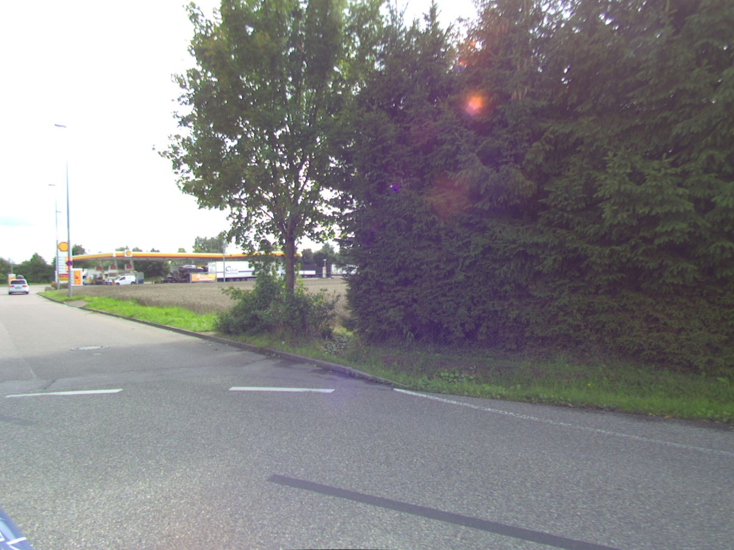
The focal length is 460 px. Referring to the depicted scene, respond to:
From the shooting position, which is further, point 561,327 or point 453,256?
point 453,256

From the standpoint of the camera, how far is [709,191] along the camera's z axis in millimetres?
6250

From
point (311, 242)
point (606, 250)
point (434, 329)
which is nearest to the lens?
point (606, 250)

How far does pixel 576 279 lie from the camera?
770 cm

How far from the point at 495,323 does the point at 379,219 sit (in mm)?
2793

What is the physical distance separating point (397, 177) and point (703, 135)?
183 inches

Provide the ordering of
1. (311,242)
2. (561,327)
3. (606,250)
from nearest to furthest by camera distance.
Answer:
(606,250), (561,327), (311,242)

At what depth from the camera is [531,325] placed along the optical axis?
8.15 meters

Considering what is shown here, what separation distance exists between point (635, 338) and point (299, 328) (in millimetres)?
6760

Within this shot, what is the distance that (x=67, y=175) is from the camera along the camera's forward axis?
31446mm

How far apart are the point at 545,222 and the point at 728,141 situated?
101 inches

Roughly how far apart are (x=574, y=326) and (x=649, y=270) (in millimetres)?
1357

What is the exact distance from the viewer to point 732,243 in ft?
19.8

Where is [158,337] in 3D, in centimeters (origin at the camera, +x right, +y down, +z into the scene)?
(-614, 177, 1311)

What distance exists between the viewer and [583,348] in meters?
7.88

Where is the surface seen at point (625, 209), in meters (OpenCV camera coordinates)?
(3.55, -0.88, 6.51)

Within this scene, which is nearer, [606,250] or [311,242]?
[606,250]

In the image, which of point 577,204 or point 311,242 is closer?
point 577,204

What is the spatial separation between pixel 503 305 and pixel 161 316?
45.5ft

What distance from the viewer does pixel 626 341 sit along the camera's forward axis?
7421 millimetres

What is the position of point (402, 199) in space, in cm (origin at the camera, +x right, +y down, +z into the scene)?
(64, -134, 836)

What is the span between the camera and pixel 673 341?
23.3 feet

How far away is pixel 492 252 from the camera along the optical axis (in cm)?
806
